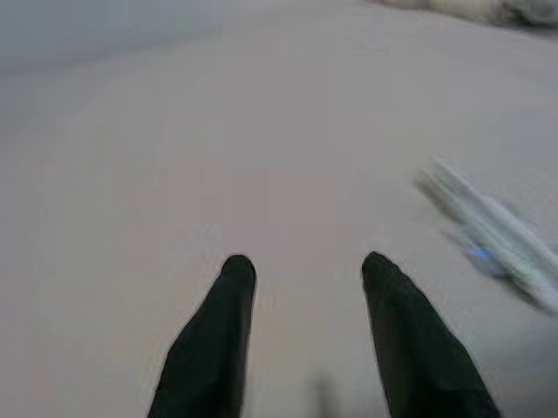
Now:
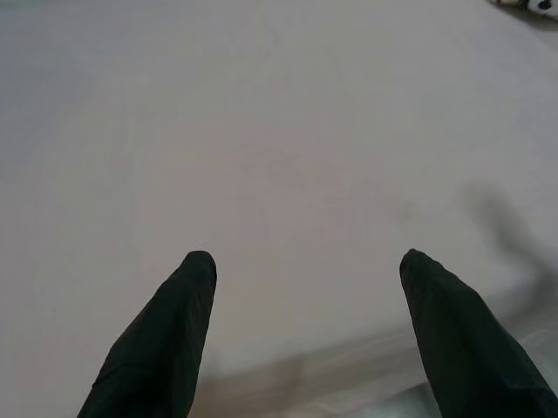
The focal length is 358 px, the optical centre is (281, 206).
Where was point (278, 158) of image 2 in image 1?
[263, 172]
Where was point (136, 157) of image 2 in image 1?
[87, 182]
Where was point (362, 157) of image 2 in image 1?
[372, 162]
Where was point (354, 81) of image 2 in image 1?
[354, 96]
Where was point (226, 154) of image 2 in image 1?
[198, 172]
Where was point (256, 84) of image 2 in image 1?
[241, 107]
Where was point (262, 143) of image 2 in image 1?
[244, 158]
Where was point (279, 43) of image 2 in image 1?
[268, 75]
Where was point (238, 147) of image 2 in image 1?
[214, 164]
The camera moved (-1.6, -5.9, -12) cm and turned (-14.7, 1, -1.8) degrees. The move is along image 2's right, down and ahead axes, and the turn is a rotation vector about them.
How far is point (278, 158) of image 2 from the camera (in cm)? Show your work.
In image 1: (263, 172)
Lens distortion: small
Corrected for the turn = (263, 172) rotated by (14.7, -1, 1.8) degrees = (258, 74)
Shift in y = 74 − 158 = -84 px
Pixels from centre = 74 − 206 = -132 px
Depth = (focal length × move down − pixels from centre × move ahead) / shift = (358 × (-5.9) − (-132) × (-12)) / (-84) = (-2112.2 − 1584) / (-84) = -3696.2 / (-84) = 44.0 cm
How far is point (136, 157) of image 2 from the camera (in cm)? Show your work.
In image 1: (87, 182)
Lens distortion: small
Corrected for the turn = (87, 182) rotated by (14.7, -1, 1.8) degrees = (70, 78)
Shift in y = 78 − 157 = -79 px
Pixels from centre = 78 − 206 = -128 px
Depth = (focal length × move down − pixels from centre × move ahead) / shift = (358 × (-5.9) − (-128) × (-12)) / (-79) = (-2112.2 − 1536) / (-79) = -3648.2 / (-79) = 46.2 cm
